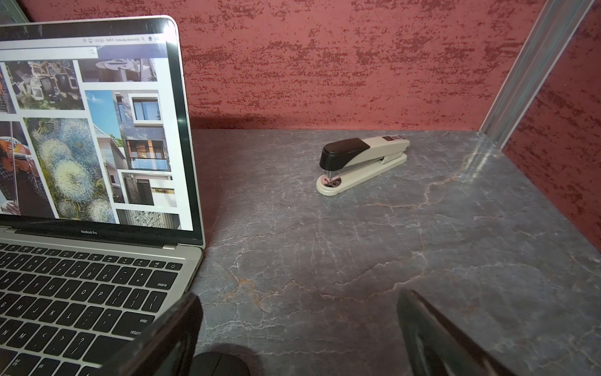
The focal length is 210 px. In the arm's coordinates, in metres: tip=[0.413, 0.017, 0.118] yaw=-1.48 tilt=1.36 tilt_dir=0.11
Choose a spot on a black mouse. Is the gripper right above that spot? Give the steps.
Black mouse: at (209, 363)
Going straight down, the gripper lands at: (307, 369)
Offset right in the image ≈ -0.072 m
Offset up in the image ≈ 0.001 m
Image right, in the arm's axes = (cos(yaw), sin(yaw)) = (cos(-1.48), sin(-1.48)) = (0.091, -0.996)
Image up, in the arm's axes = (-sin(yaw), cos(yaw)) = (0.996, 0.091)
Move = offset right × image right + offset up × image up = -0.072 × (0.091, -0.996) + 0.001 × (0.996, 0.091) = (-0.006, 0.072) m
Target = tip + move = (0.413, 0.017) + (-0.006, 0.072) = (0.407, 0.089) m
Distance to move = √((-0.006)² + 0.072²) = 0.072 m
Lined up (within 0.02 m)? 0.072 ≥ 0.02, so no
